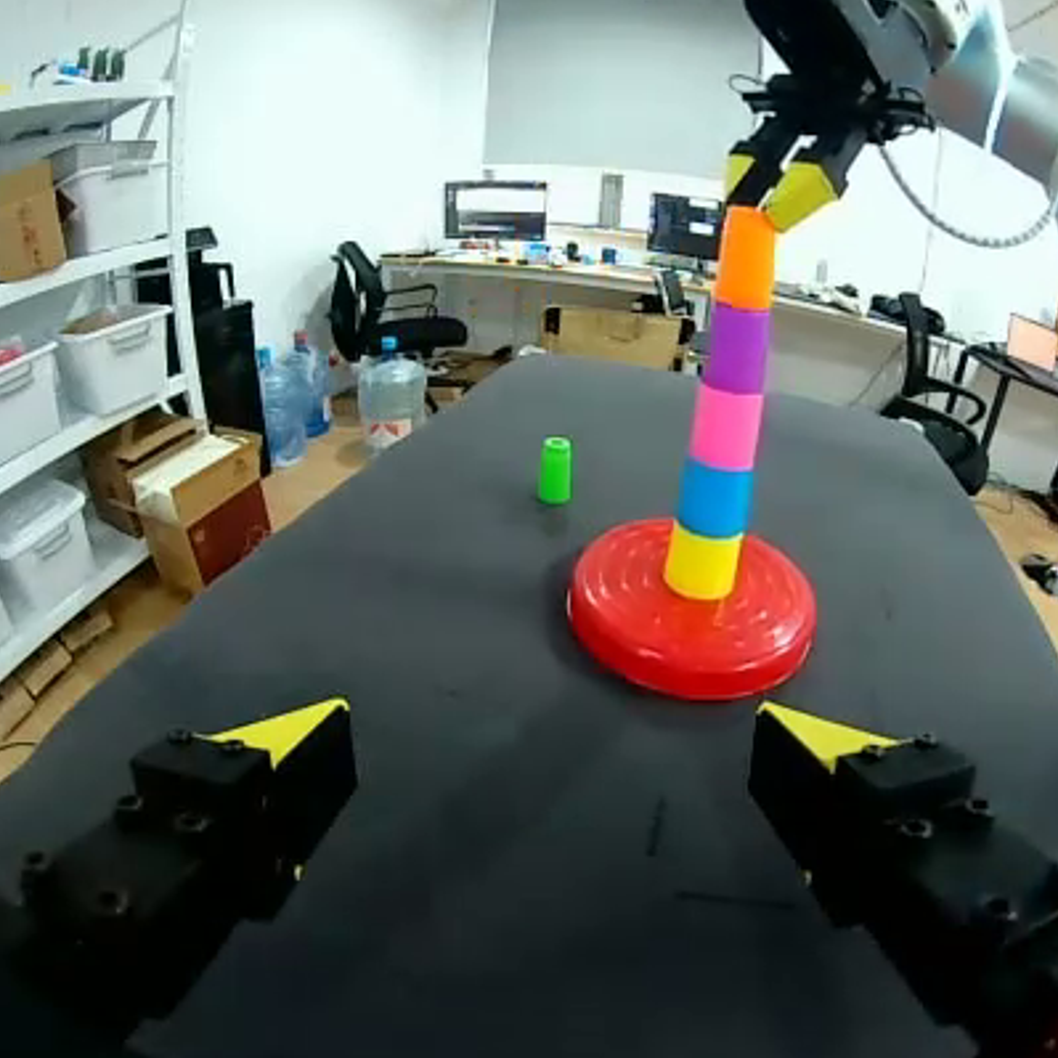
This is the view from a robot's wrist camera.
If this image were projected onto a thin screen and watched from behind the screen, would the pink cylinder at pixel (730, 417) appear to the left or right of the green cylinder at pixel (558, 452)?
Left
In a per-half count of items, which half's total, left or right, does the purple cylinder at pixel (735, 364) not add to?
Left
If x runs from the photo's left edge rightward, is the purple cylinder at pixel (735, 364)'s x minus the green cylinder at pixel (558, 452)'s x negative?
No
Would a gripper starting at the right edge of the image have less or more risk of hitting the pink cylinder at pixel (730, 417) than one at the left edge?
More
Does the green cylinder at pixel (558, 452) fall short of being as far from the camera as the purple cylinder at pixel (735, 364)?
No
